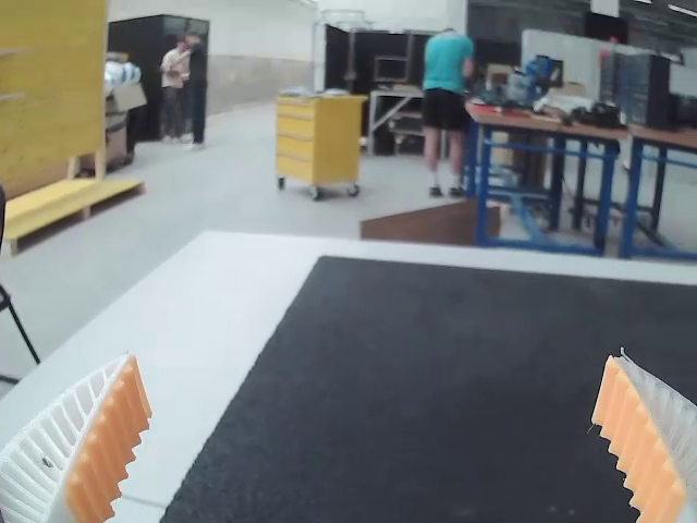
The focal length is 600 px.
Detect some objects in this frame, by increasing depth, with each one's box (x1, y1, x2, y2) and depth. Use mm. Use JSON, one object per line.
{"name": "black mat", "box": [162, 258, 697, 523], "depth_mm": 586}
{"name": "black chair", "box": [0, 184, 40, 385], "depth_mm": 1529}
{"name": "brown wooden board", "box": [629, 125, 697, 149], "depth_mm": 2795}
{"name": "black storage organizer", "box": [600, 52, 676, 130], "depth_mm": 2895}
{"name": "brown wooden board", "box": [466, 104, 628, 141], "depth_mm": 2955}
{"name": "blue workbench", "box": [619, 125, 697, 260], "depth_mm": 2988}
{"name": "cardboard box", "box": [360, 199, 501, 246], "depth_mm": 3250}
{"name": "cardboard box", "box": [550, 82, 587, 97], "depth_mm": 3509}
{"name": "yellow wooden structure", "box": [0, 0, 140, 245], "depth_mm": 3984}
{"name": "yellow drawer cabinet", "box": [276, 95, 366, 199], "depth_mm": 4917}
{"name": "cardboard box", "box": [106, 83, 147, 114], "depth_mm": 6019}
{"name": "black cabinet", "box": [108, 14, 210, 142], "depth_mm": 6392}

